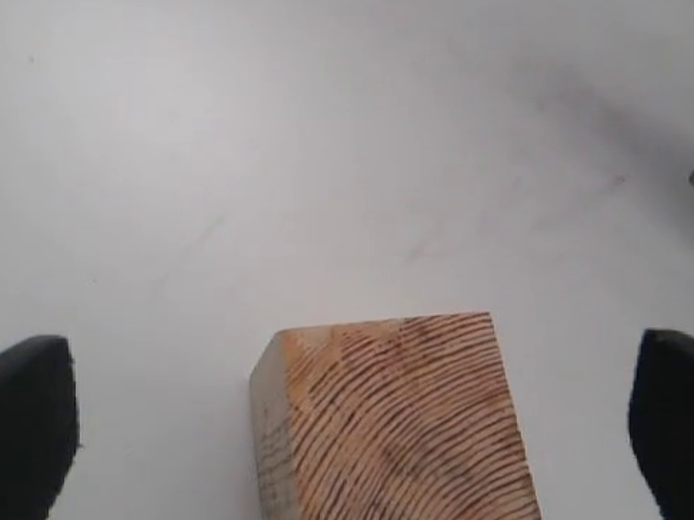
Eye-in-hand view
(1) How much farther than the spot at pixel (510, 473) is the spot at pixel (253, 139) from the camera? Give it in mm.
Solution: about 111 mm
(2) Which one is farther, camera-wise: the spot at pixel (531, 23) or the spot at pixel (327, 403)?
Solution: the spot at pixel (531, 23)
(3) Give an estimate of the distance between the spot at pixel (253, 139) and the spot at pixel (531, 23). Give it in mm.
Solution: about 184 mm
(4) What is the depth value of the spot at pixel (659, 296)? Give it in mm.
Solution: about 357 mm
